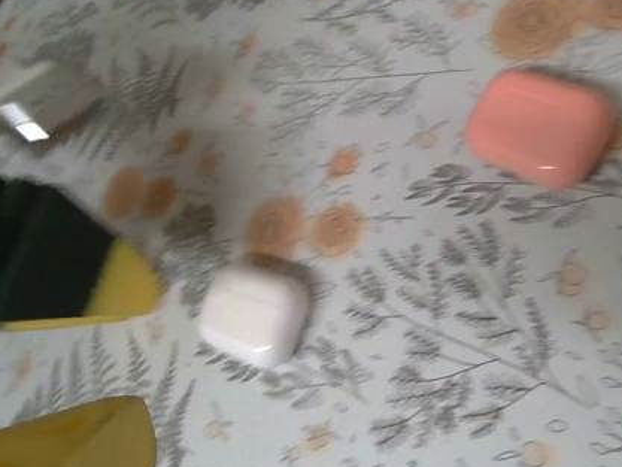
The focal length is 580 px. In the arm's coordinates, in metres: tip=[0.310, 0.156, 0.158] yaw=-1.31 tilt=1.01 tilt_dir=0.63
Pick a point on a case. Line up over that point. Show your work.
Case: at (255, 311)
Spot straight below the gripper: (593, 456)
Offset right in the image ≈ -0.139 m
Offset up in the image ≈ 0.067 m
Image right, in the arm's axes = (cos(yaw), sin(yaw)) = (cos(-1.31), sin(-1.31)) = (0.258, -0.966)
Image up, in the arm's axes = (-sin(yaw), cos(yaw)) = (0.966, 0.258)
Move = offset right × image right + offset up × image up = -0.139 × (0.258, -0.966) + 0.067 × (0.966, 0.258) = (0.029, 0.152) m
New position = tip + move = (0.310, 0.156) + (0.029, 0.152) = (0.339, 0.308) m
Length of the move = √(0.029² + 0.152²) = 0.155 m
Already lined up (within 0.02 m)? 0.155 ≥ 0.02, so no
